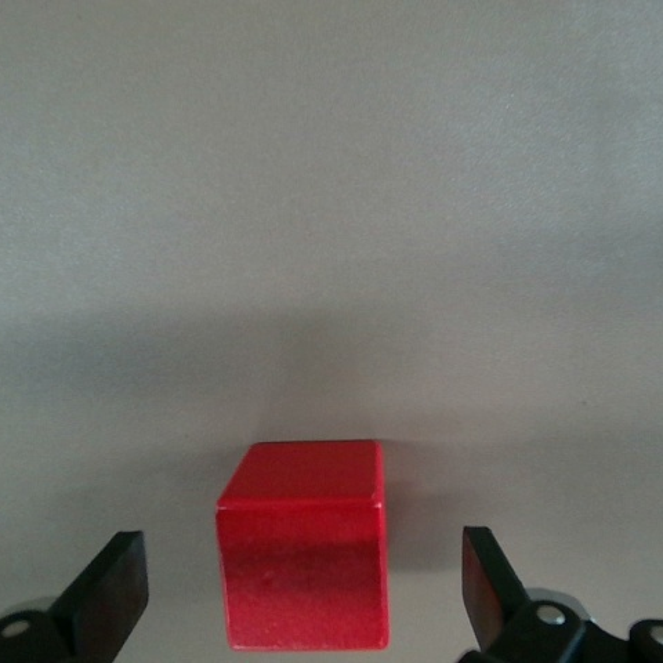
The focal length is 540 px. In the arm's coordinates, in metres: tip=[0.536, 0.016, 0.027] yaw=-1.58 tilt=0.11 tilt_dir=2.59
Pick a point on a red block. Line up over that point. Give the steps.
Red block: pixel (301, 511)
Going straight down, the gripper lands at: (307, 540)
Offset right in the image ≈ -0.001 m
Offset up in the image ≈ 0.014 m
Image right, in the arm's axes = (cos(yaw), sin(yaw)) = (cos(-1.58), sin(-1.58)) = (-0.009, -1.000)
Image up, in the arm's axes = (-sin(yaw), cos(yaw)) = (1.000, -0.009)
Move = offset right * image right + offset up * image up = -0.001 * (-0.009, -1.000) + 0.014 * (1.000, -0.009) = (0.014, 0.001) m
Goal = tip + move = (0.536, 0.016) + (0.014, 0.001) = (0.550, 0.017) m
Length of the move = sqrt(0.014^2 + 0.001^2) = 0.014 m
Lined up to begin with (within 0.02 m)? 0.014 < 0.02, so yes
